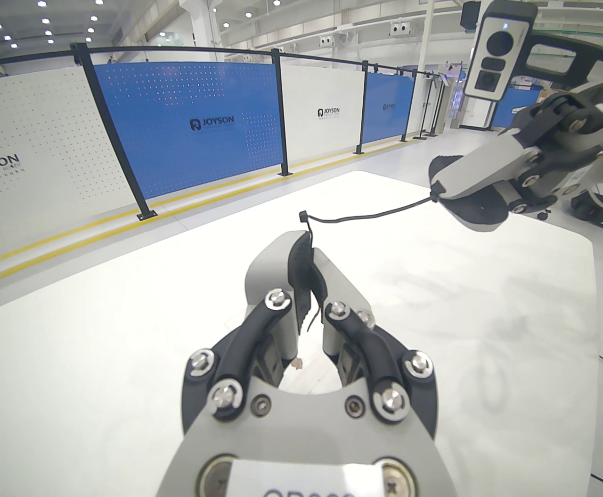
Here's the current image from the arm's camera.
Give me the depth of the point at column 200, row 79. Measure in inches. ~63.0 in
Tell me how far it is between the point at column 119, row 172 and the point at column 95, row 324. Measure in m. ~1.696 m
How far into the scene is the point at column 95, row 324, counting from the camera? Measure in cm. ~27.0 cm
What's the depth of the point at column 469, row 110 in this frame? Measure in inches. ~154.2 in
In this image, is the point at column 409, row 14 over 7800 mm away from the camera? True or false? False
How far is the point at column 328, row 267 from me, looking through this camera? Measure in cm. ~11.4 cm
